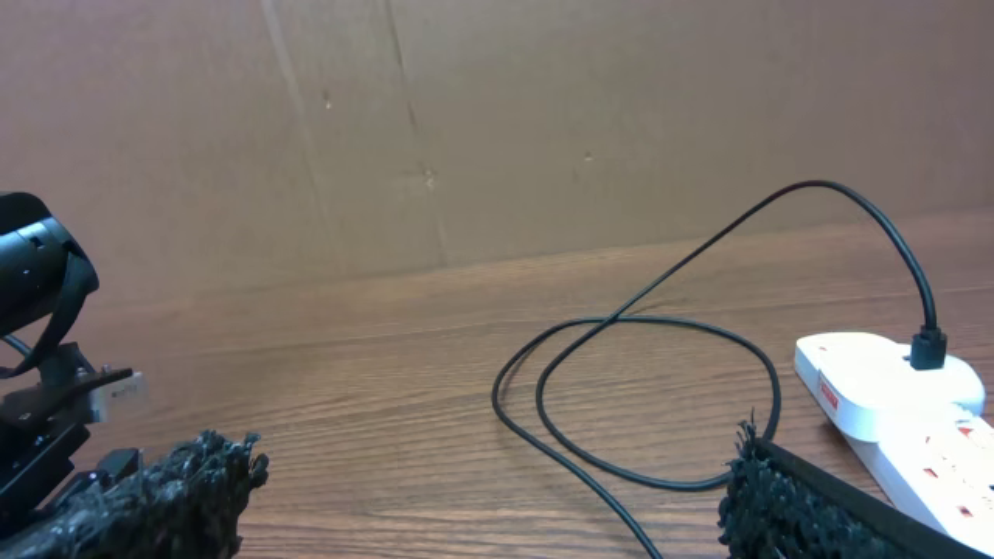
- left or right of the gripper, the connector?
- Right.
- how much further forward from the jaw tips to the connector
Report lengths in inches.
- 6.2 inches.
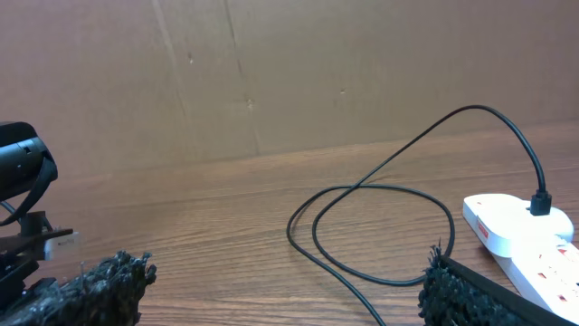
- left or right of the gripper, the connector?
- Right.
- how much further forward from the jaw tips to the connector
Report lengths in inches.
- 6.2 inches.
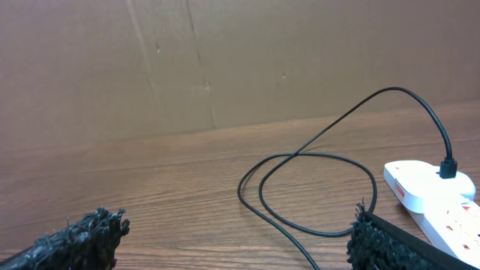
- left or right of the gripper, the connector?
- Right.
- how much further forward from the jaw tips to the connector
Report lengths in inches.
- 6.1 inches.
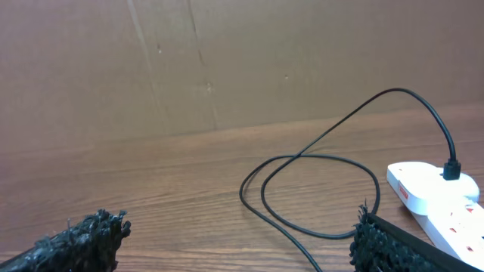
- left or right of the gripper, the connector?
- Right.
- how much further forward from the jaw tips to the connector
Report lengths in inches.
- 6.2 inches.
